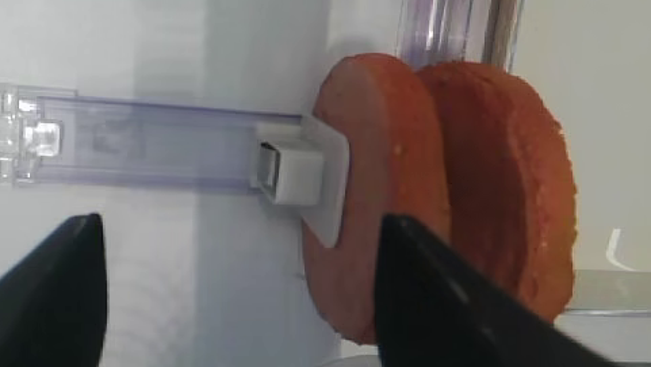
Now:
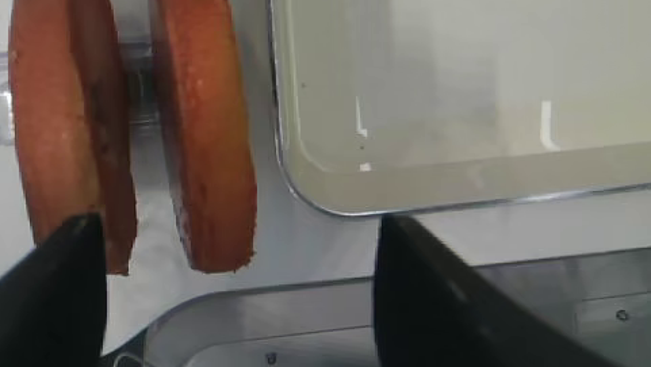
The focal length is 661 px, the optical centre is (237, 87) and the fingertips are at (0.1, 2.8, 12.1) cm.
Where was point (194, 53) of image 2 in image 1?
[541, 173]
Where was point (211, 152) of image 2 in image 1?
[548, 259]
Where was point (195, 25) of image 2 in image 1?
[539, 147]
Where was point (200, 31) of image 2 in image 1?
[549, 155]
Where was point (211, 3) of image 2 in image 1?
[550, 130]
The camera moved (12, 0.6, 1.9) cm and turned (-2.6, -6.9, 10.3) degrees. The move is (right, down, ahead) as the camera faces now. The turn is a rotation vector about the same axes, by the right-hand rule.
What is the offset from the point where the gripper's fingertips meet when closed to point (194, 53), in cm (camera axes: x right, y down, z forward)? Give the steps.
Match in image 1: (541, 173)
Lens distortion: small
Without the rotation = (541, 173) rotated by (2.6, 6.9, -10.3) degrees = (651, 81)
Shift in x = 651 - 194 = 457 px
Pixels from centre = 651 - 237 = 414 px
Depth = (focal length * move right - pixels from centre * move ahead) / shift = (661 * 12 - 414 * 1.9) / 457 = (7932 - 786.6) / 457 = 7145.4 / 457 = 15.6 cm
Right of the camera = (x - centre x) * depth / focal length = (194 - 237) * 15.6 / 661 = -1.0 cm
Down from the camera = (y - centre y) * depth / focal length = (53 - 87) * 15.6 / 661 = -0.8 cm
From the fingertips = (right, down, depth) - fingertips = (-1.0, -0.8, 15.6) - (0.1, 2.8, 12.1) = (-1.1, -3.6, 3.5) cm
Would the fingertips close on that exact spot? no
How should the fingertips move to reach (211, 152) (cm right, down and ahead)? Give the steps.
Match in image 1: (548, 259)
Lens distortion: small
Without the rotation = (548, 259) rotated by (2.6, 6.9, -10.3) degrees = (673, 169)
Shift in x = 673 - 211 = 462 px
Pixels from centre = 673 - 237 = 436 px
Depth = (focal length * move right - pixels from centre * move ahead) / shift = (661 * 12 - 436 * 1.9) / 462 = (7932 - 828.4) / 462 = 7103.6 / 462 = 15.4 cm
Right of the camera = (x - centre x) * depth / focal length = (211 - 237) * 15.4 / 661 = -0.6 cm
Down from the camera = (y - centre y) * depth / focal length = (152 - 87) * 15.4 / 661 = 1.5 cm
From the fingertips = (right, down, depth) - fingertips = (-0.6, 1.5, 15.4) - (0.1, 2.8, 12.1) = (-0.7, -1.3, 3.3) cm
Would the fingertips close on that exact spot? no
